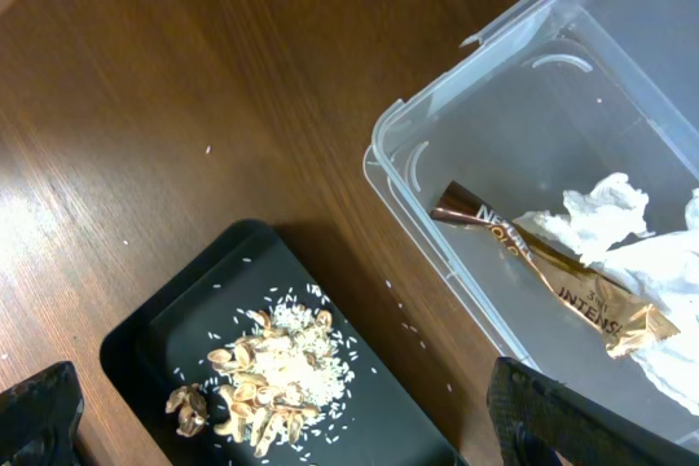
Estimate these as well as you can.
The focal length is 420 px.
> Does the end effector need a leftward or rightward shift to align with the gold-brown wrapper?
right
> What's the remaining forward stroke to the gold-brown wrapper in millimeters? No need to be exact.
150
